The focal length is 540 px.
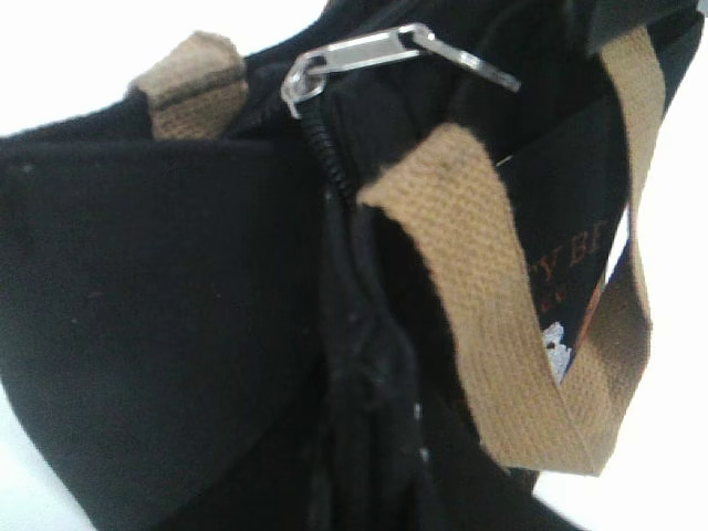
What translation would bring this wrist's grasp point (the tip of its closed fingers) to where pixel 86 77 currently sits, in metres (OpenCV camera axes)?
(-0.167, -0.137, 0.213)

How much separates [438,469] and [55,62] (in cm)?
36.3

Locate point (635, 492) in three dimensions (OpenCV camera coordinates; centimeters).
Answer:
(10.6, 9.2, 20.8)

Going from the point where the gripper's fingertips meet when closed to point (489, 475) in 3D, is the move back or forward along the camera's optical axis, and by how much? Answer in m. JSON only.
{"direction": "back", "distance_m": 0.046}

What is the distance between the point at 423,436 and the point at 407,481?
0.01m

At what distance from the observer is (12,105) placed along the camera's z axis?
31.7cm

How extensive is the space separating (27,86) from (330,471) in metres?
0.34

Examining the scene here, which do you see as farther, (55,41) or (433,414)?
(55,41)

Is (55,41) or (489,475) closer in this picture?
(489,475)

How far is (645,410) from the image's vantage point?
0.23 metres

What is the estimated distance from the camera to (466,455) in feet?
0.26

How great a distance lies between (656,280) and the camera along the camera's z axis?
0.26 meters

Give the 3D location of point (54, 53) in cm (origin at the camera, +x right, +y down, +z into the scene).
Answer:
(-19.1, -12.4, 34.6)

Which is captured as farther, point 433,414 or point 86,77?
point 86,77

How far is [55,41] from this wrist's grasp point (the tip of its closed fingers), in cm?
34.6

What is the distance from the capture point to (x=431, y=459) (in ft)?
0.25

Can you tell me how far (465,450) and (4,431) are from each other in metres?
0.20

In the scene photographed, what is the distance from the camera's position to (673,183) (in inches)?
11.73

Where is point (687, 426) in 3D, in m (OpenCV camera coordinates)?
(0.134, 0.072, 0.223)

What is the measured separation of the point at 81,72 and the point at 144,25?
0.05m

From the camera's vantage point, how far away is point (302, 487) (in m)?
0.07

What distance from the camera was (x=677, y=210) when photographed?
11.30 inches

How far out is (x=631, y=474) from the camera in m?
0.21
